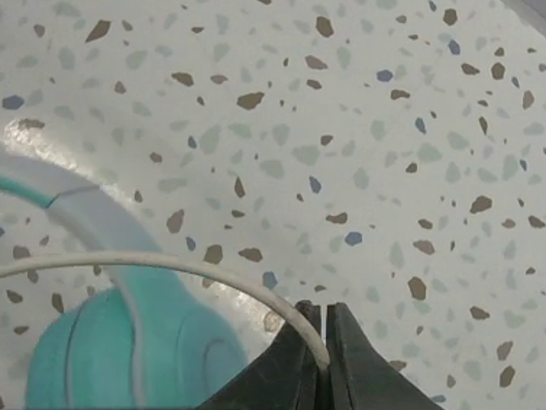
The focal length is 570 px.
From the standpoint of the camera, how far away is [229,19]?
20.43 inches

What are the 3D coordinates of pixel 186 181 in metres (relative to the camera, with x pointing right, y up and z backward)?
(-0.070, 0.018, -0.479)

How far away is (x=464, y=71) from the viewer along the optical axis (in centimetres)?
54.4

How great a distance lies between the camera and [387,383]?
8.5 centimetres

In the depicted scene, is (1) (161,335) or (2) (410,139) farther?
(2) (410,139)

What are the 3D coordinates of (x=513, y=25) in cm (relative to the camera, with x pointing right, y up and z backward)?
(24.3, 18.2, -56.5)

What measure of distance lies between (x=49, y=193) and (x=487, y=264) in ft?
1.352

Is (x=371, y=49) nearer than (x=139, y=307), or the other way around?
(x=139, y=307)

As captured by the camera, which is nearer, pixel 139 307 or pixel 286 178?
pixel 139 307

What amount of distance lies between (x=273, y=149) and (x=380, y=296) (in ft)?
0.510

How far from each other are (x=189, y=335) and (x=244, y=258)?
0.919ft

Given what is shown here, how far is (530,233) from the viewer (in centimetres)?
51.4

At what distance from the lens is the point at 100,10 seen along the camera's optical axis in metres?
0.503

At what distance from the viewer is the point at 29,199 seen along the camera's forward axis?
0.635 feet

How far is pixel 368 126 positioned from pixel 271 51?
0.358ft

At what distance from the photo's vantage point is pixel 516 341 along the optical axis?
48.8 centimetres

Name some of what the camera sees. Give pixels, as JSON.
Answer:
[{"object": "thin whitish cord", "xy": [71, 261]}]

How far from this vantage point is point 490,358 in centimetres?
48.1
